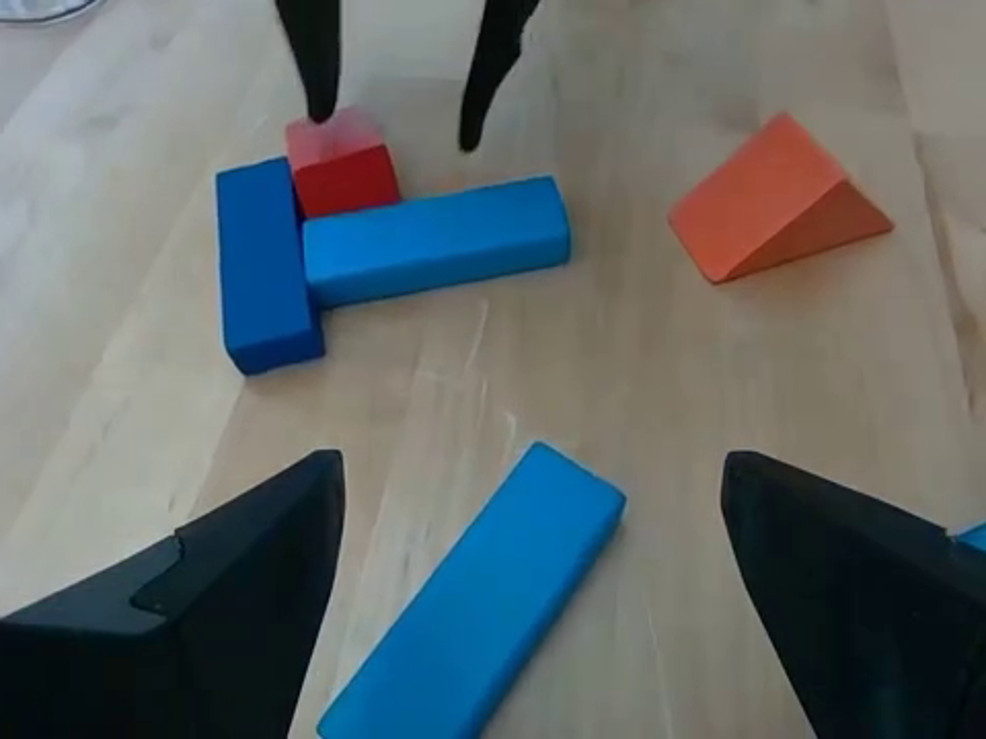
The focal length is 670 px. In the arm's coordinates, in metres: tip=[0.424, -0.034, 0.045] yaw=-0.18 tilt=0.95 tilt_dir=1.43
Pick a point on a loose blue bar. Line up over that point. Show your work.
Loose blue bar: pixel (475, 596)
Spot straight below the gripper: (527, 564)
Gap right in the image: about -0.011 m
Gap up in the image: about -0.006 m
Image right, in the arm's axes = (cos(yaw), sin(yaw)) = (cos(-0.18), sin(-0.18)) = (0.984, -0.179)
Image up, in the arm's axes = (-sin(yaw), cos(yaw)) = (0.179, 0.984)
Move = gap right * image right + gap up * image up = -0.011 * (0.984, -0.179) + (-0.006) * (0.179, 0.984) = (-0.012, -0.004) m
Goal = tip + move = (0.424, -0.034) + (-0.012, -0.004) = (0.412, -0.038) m
Length of the move = sqrt((-0.012)^2 + (-0.004)^2) = 0.013 m
Lined up before the move (within 0.02 m)? 0.013 < 0.02, so yes
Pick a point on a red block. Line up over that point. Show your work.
Red block: pixel (346, 175)
Spot straight below the gripper: (527, 564)
Gap right in the image: about -0.048 m
Gap up in the image: about 0.115 m
Image right, in the arm's axes = (cos(yaw), sin(yaw)) = (cos(-0.18), sin(-0.18)) = (0.984, -0.179)
Image up, in the arm's axes = (-sin(yaw), cos(yaw)) = (0.179, 0.984)
Move = gap right * image right + gap up * image up = -0.048 * (0.984, -0.179) + 0.115 * (0.179, 0.984) = (-0.027, 0.122) m
Goal = tip + move = (0.424, -0.034) + (-0.027, 0.122) = (0.397, 0.088) m
Length of the move = sqrt((-0.027)^2 + 0.122^2) = 0.125 m
Lined up before the move (within 0.02 m)? 0.125 >= 0.02, so no
